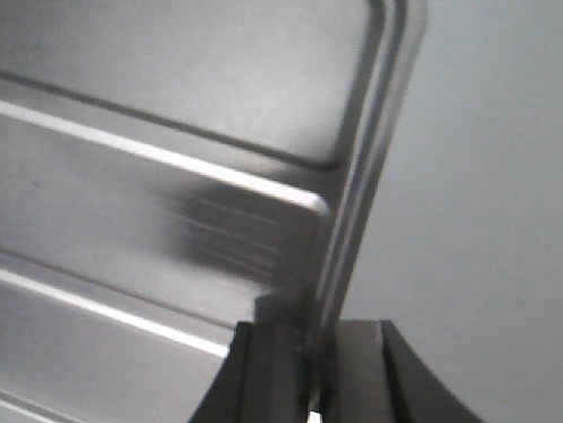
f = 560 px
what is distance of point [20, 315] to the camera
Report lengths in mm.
approx. 152 millimeters
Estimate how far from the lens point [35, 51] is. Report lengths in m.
approx. 0.136 meters
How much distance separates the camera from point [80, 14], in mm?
approx. 133 millimeters
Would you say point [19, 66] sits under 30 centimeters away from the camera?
yes
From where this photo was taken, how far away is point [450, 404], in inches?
approx. 3.2 inches
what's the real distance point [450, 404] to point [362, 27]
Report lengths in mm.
approx. 81 millimeters
